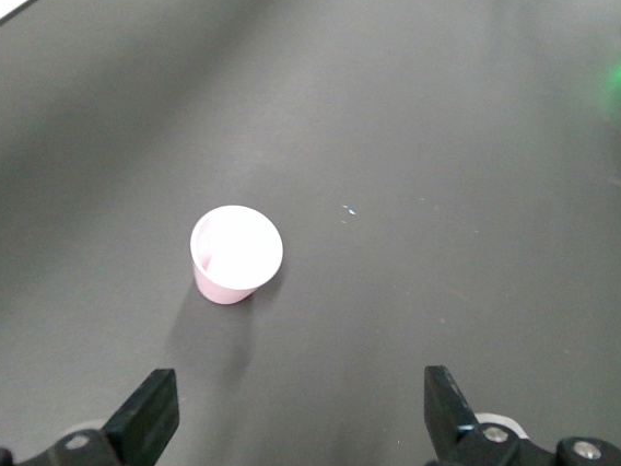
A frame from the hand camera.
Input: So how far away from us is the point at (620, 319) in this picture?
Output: approximately 58.1 centimetres
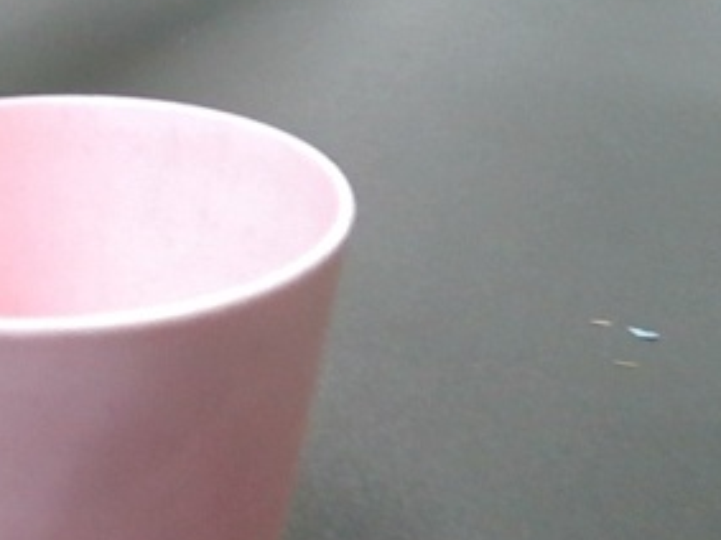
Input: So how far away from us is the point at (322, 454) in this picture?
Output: approximately 21.4 centimetres
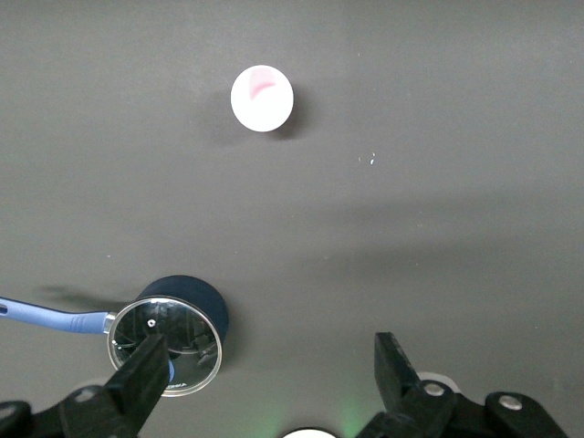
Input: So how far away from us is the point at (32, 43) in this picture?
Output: approximately 48.9 centimetres
